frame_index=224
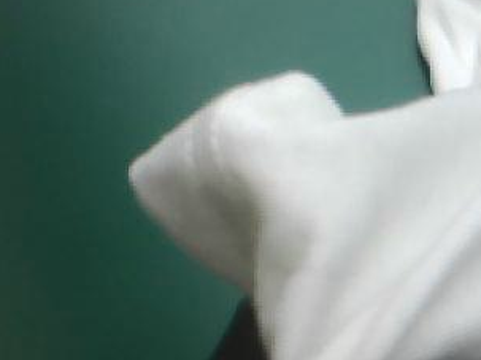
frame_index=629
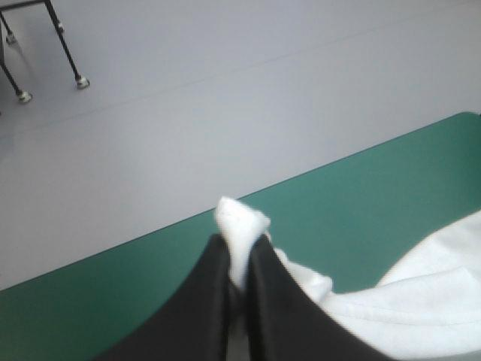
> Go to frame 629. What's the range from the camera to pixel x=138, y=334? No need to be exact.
Roughly 7 cm.
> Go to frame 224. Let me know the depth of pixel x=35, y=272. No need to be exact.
Roughly 51 cm.
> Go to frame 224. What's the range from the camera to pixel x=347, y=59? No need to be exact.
Roughly 53 cm.
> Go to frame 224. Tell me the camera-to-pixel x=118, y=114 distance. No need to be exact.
Roughly 54 cm.
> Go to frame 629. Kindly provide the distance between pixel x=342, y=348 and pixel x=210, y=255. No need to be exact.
Roughly 5 cm.
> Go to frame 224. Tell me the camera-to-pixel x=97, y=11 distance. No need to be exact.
Roughly 58 cm.
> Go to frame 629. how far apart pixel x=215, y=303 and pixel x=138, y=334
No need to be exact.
Roughly 2 cm.
